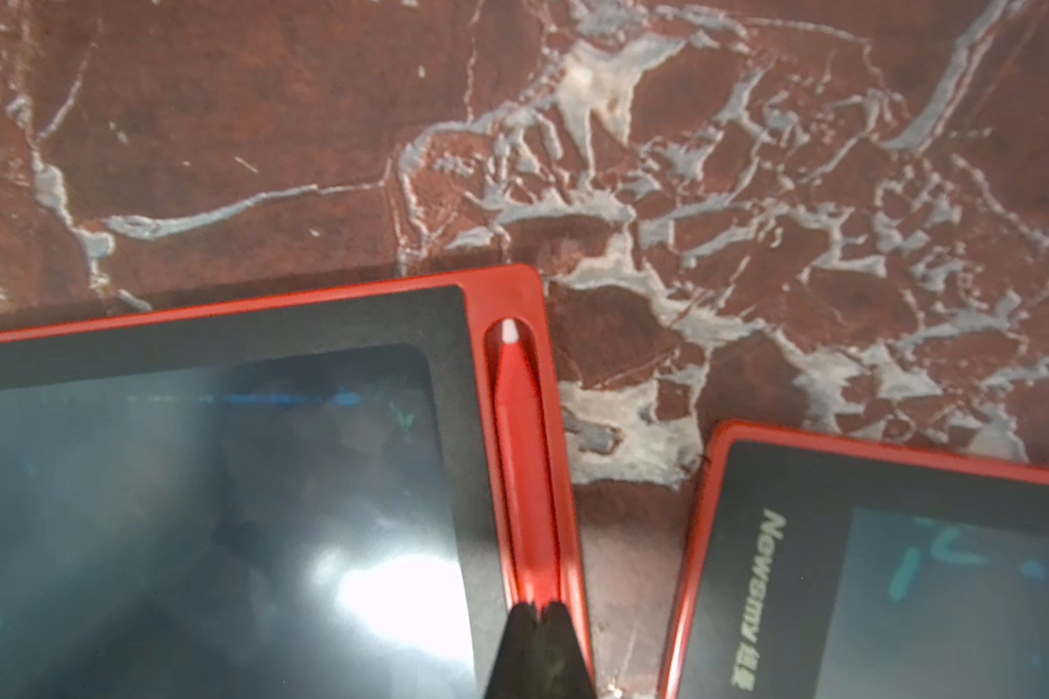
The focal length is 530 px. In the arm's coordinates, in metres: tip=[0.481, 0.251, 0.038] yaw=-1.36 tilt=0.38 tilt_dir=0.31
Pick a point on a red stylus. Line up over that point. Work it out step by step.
Red stylus: pixel (521, 449)
Spot straight below the gripper: (540, 584)
Offset right in the image ≈ -0.005 m
Offset up in the image ≈ 0.027 m
Image right, in the arm's axes = (cos(yaw), sin(yaw)) = (cos(-1.36), sin(-1.36)) = (0.209, -0.978)
Image up, in the arm's axes = (-sin(yaw), cos(yaw)) = (0.978, 0.209)
Move = offset right * image right + offset up * image up = -0.005 * (0.209, -0.978) + 0.027 * (0.978, 0.209) = (0.025, 0.011) m
Goal = tip + move = (0.481, 0.251) + (0.025, 0.011) = (0.506, 0.262) m
Distance to move = sqrt(0.025^2 + 0.011^2) = 0.027 m
Lined up before the move (within 0.02 m)? 0.027 >= 0.02, so no
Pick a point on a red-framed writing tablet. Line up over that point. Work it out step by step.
Red-framed writing tablet: pixel (119, 556)
Spot straight below the gripper: (540, 584)
Offset right in the image ≈ -0.094 m
Offset up in the image ≈ 0.001 m
Image right, in the arm's axes = (cos(yaw), sin(yaw)) = (cos(-1.36), sin(-1.36)) = (0.209, -0.978)
Image up, in the arm's axes = (-sin(yaw), cos(yaw)) = (0.978, 0.209)
Move = offset right * image right + offset up * image up = -0.094 * (0.209, -0.978) + 0.001 * (0.978, 0.209) = (-0.019, 0.092) m
Goal = tip + move = (0.481, 0.251) + (-0.019, 0.092) = (0.462, 0.343) m
Distance to move = sqrt((-0.019)^2 + 0.092^2) = 0.094 m
Lined up before the move (within 0.02 m)? 0.094 >= 0.02, so no
